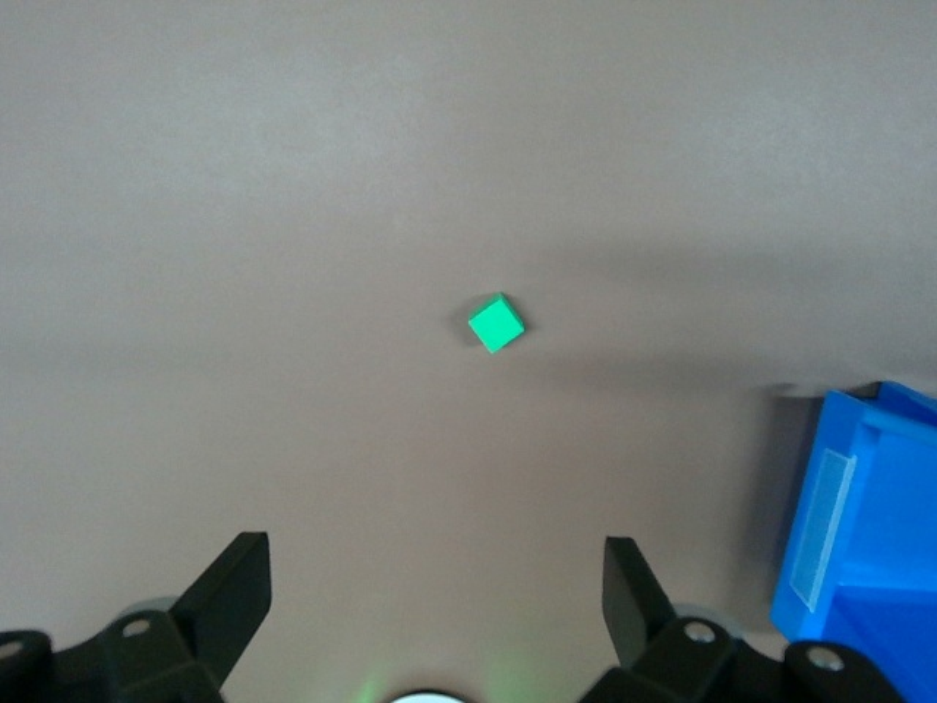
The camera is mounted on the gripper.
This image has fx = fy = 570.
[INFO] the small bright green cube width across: 40 millimetres
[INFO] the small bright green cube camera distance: 494 millimetres
